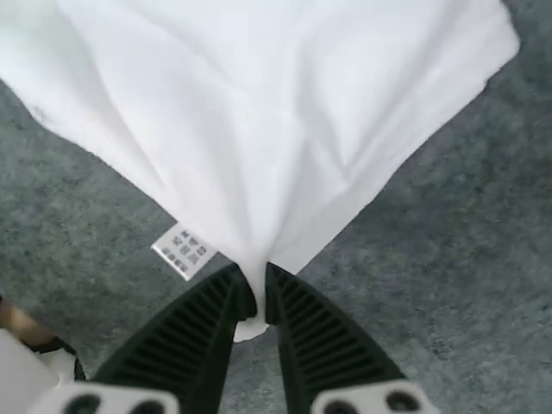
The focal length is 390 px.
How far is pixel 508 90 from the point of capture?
168 millimetres

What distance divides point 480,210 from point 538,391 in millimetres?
137

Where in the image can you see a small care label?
(183,251)

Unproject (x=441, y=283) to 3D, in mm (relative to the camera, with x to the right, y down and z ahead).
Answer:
(83, 40, 206)

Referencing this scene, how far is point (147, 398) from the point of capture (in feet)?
0.237

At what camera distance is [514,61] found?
6.44 inches

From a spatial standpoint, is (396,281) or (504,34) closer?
(504,34)

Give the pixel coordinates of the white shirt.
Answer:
(276, 130)

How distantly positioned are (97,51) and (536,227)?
21.2cm

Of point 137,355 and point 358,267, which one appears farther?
point 358,267

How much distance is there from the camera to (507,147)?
0.177m

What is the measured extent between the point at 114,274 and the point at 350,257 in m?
0.121

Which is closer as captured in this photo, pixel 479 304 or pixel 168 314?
pixel 168 314

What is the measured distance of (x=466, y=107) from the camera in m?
0.171

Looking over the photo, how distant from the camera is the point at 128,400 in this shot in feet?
0.233

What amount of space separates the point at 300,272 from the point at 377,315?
5.0 cm

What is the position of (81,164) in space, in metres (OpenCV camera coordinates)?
(-0.092, -0.020, 0.177)

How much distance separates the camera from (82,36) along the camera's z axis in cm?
14.6

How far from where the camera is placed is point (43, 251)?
0.633 feet
